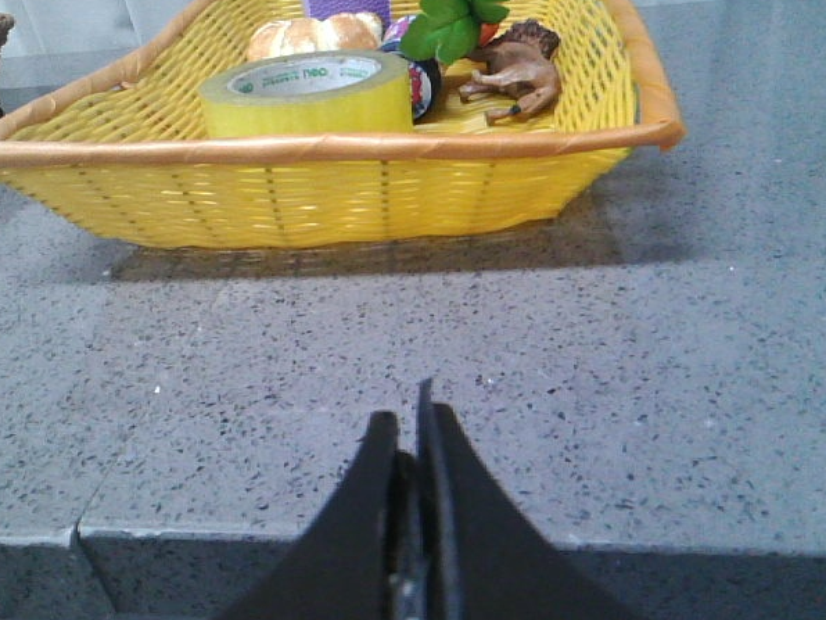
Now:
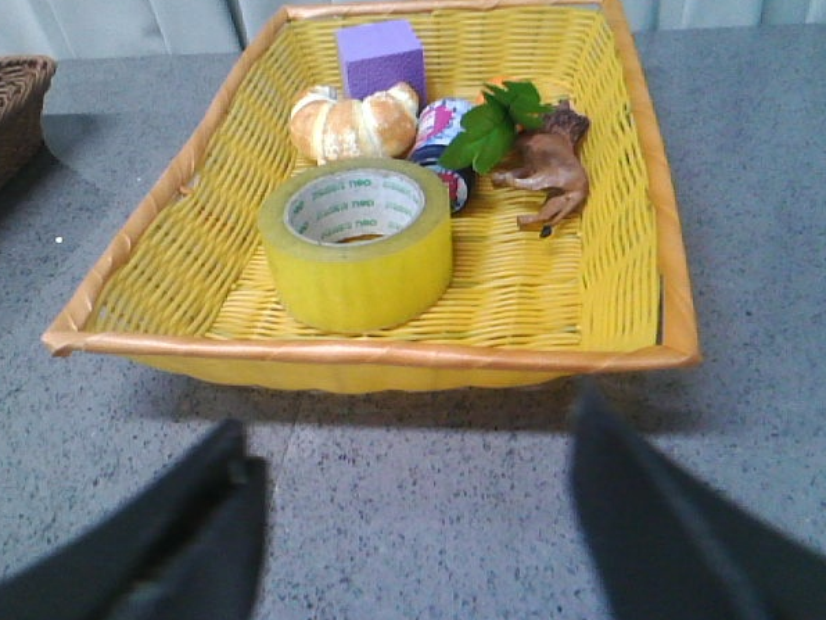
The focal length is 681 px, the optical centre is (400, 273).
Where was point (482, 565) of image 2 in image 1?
[438, 374]
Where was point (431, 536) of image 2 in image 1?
[378, 355]
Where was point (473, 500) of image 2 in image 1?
[429, 324]
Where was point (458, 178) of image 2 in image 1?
[421, 72]
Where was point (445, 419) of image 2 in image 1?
[401, 266]
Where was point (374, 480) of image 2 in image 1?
[316, 316]
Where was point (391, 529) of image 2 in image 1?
[331, 352]
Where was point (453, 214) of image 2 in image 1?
[418, 117]
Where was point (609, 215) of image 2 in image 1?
[581, 88]
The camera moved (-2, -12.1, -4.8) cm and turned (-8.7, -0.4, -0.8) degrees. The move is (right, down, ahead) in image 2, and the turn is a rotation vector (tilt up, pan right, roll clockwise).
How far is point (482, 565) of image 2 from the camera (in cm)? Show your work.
In image 1: (438, 374)
Lens distortion: small
Corrected for the turn = (438, 374) rotated by (8.7, 0.4, 0.8) degrees = (442, 270)
Disparity in y = 270 - 565 = -295 px
Pixels from centre = 270 - 273 = -3 px
Depth = (focal length × move down - pixels from centre × move ahead) / disparity = (681 × (-12.1) - (-3) × (-4.8)) / (-295) = (-8240.1 - 14.4) / (-295) = -8254.5 / (-295) = 28.0 cm
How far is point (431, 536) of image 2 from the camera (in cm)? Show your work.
In image 1: (378, 355)
Lens distortion: small
Corrected for the turn = (378, 355) rotated by (8.7, 0.4, 0.8) degrees = (382, 251)
Disparity in y = 251 - 536 = -285 px
Pixels from centre = 251 - 273 = -22 px
Depth = (focal length × move down - pixels from centre × move ahead) / disparity = (681 × (-12.1) - (-22) × (-4.8)) / (-285) = (-8240.1 - 105.6) / (-285) = -8345.7 / (-285) = 29.3 cm
